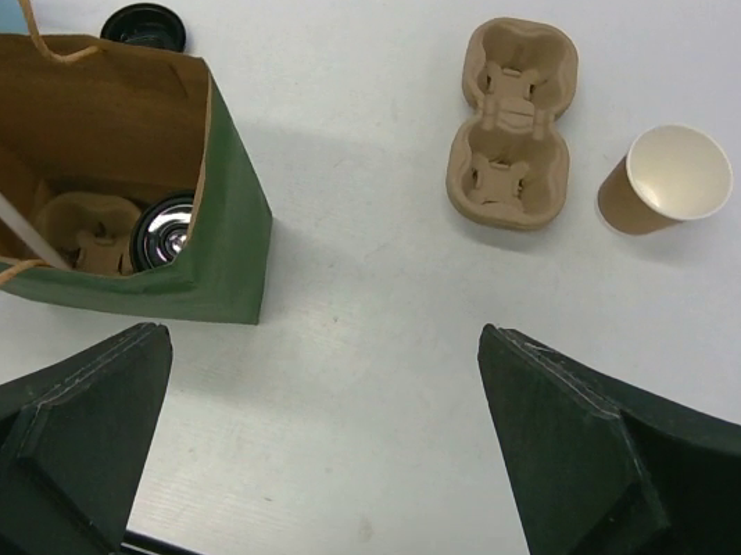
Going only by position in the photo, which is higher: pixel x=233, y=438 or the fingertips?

the fingertips

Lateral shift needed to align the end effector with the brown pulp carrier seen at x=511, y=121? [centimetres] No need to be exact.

right 18 cm

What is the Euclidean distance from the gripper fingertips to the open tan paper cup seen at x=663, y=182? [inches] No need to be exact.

approx. 17 in

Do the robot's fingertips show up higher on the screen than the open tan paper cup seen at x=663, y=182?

no

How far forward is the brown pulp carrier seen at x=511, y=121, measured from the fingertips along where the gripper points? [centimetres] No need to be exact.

approx. 33 cm

